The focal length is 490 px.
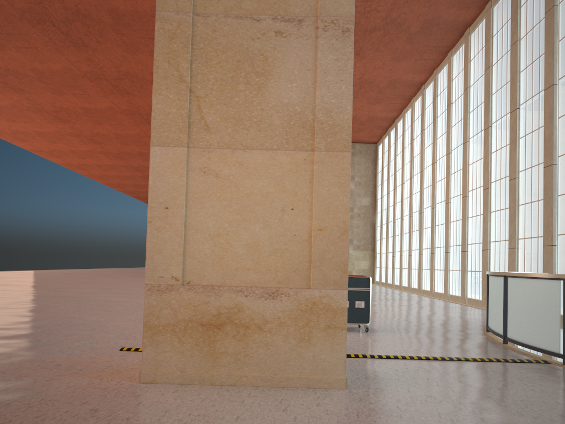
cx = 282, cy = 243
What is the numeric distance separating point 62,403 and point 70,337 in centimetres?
551

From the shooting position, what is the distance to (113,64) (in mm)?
39021

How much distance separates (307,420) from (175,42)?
5715mm

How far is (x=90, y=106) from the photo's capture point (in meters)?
50.2

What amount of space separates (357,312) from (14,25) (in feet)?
107

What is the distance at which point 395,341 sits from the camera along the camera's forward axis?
11.9 metres

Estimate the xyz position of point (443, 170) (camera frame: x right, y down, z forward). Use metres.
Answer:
(11.89, -5.44, 36.08)

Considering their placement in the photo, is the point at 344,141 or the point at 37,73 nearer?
the point at 344,141

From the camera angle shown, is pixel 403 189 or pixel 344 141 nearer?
pixel 344 141

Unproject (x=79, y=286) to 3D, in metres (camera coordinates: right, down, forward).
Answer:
(-13.02, 2.70, 31.26)

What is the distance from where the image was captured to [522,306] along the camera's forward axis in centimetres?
1093

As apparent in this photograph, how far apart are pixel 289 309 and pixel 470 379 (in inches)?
131

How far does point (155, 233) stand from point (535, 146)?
21269 mm

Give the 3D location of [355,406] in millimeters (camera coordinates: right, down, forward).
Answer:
(940, 2098, 6325)

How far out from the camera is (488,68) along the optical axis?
28.2 m

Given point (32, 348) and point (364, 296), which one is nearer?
point (32, 348)

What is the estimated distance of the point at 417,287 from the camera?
42.0m

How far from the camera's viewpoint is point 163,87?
24.2ft

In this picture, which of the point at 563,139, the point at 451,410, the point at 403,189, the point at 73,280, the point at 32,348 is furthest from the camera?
the point at 403,189

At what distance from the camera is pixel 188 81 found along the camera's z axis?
738cm

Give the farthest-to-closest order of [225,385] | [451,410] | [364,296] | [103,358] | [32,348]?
[364,296], [32,348], [103,358], [225,385], [451,410]

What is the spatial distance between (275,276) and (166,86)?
3306mm

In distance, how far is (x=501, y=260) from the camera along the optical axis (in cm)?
2604
